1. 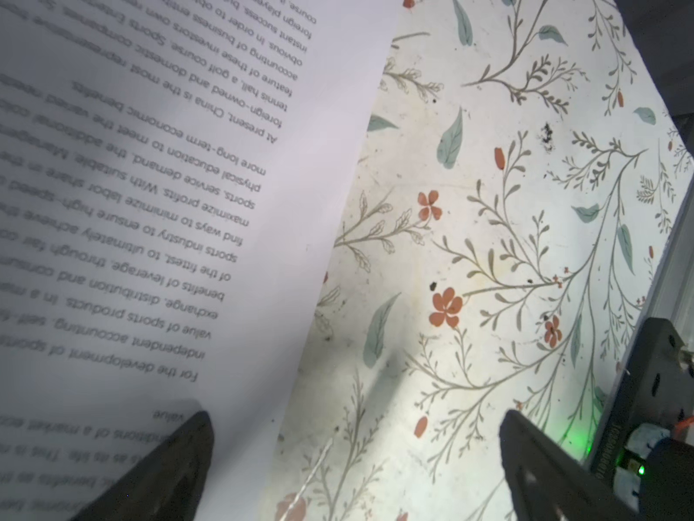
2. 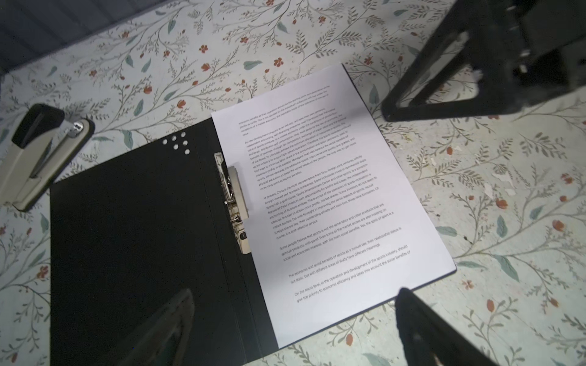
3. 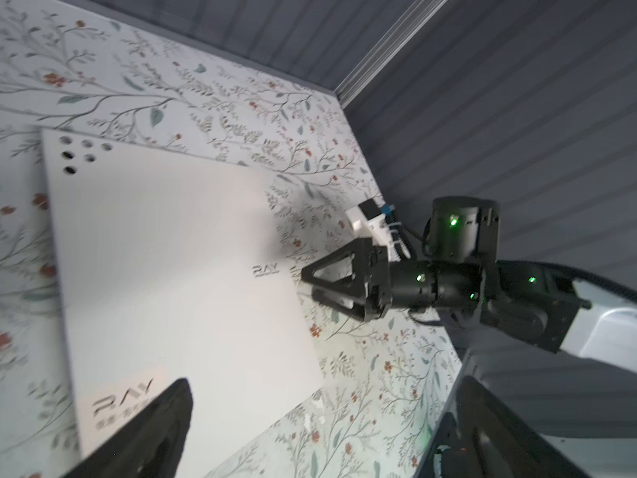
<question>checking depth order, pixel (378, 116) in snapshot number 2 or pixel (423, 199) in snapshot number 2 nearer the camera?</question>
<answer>pixel (423, 199) in snapshot number 2</answer>
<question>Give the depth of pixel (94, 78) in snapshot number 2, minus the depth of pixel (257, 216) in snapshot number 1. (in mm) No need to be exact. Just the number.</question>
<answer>267</answer>
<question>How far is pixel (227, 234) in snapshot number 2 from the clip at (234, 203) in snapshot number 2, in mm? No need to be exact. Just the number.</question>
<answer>38</answer>
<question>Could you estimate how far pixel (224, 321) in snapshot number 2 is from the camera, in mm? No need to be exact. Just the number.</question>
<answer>240</answer>
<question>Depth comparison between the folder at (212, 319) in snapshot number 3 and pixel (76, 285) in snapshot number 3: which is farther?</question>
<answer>folder at (212, 319) in snapshot number 3</answer>
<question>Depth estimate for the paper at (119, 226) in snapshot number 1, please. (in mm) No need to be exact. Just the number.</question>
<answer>93</answer>
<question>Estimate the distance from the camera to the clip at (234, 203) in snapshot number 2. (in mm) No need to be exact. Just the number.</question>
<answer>277</answer>
